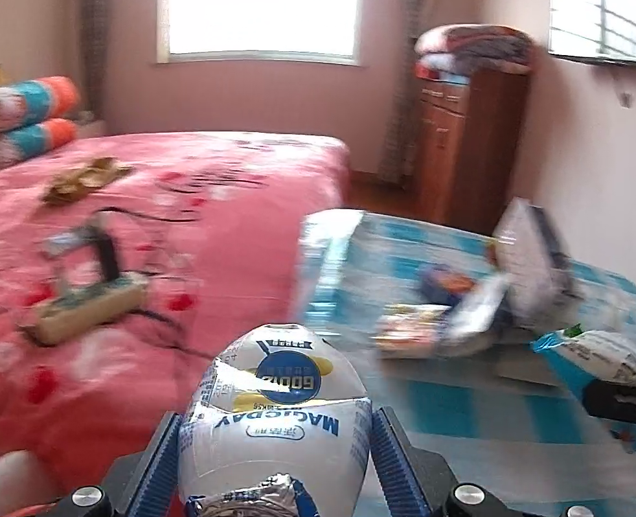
(1) Checking: how far is the spot at pixel [552, 225] from my camera right now, in centimeters?
Solution: 32.5 cm.
(2) How far is the spot at pixel [42, 238] from me, looking through this camera, in centimeters?
Solution: 73.8 cm.
(3) Does the spot at pixel [557, 508] or the spot at pixel [281, 101] sit farther from the camera?
Solution: The spot at pixel [281, 101].
(4) what is distance of the spot at pixel [557, 94] to the camera
(in centimeters)
Solution: 126.8 cm.
(5) From this vantage point, how far off is the spot at pixel [291, 43], in centimeters?
Solution: 255.9 cm.
(6) Is the spot at pixel [506, 342] at less than 20 cm from the camera? True or false?
Solution: False.
(7) How far would I have to move to get from the spot at pixel [42, 238] to the spot at pixel [557, 508] in a straight line, in centimeters?
Solution: 98.2 cm.
